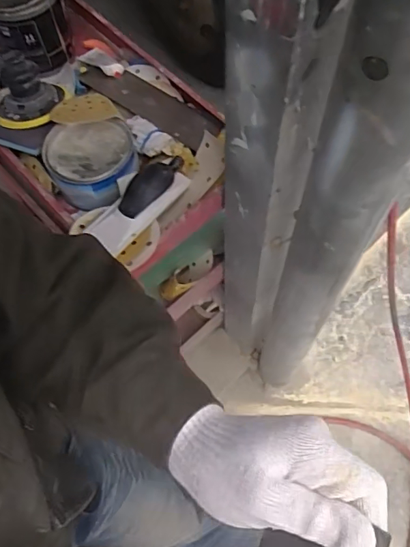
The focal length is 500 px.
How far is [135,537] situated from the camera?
76.0cm

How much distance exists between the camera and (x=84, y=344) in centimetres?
36.4

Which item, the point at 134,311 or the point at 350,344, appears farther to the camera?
the point at 350,344

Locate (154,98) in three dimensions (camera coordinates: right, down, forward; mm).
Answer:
(-97, -337, 952)

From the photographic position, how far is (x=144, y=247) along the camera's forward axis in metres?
0.81

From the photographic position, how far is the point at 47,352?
382 millimetres

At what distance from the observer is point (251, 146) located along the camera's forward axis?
2.136ft

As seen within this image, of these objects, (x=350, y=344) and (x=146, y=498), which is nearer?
(x=146, y=498)

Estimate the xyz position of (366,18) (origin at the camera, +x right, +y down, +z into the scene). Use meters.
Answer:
(0.126, -0.200, 0.380)

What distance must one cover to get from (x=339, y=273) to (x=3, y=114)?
675 millimetres

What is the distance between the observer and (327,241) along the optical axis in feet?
2.17

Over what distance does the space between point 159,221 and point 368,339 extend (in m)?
0.94

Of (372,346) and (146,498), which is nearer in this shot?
(146,498)

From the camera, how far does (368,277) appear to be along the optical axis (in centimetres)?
163.2

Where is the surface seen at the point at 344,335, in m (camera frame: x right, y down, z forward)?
(0.429, 0.189, 1.552)

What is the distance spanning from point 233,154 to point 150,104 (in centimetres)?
29.5

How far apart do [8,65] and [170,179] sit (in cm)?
36.1

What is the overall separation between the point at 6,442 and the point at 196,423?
0.12 meters

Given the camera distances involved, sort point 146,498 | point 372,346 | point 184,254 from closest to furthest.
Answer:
point 146,498, point 184,254, point 372,346

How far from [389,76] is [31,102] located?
2.304 feet

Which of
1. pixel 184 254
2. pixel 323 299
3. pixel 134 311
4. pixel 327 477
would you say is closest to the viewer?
pixel 327 477

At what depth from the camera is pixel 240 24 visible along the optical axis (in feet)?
1.65

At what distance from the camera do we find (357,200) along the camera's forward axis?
22.00 inches
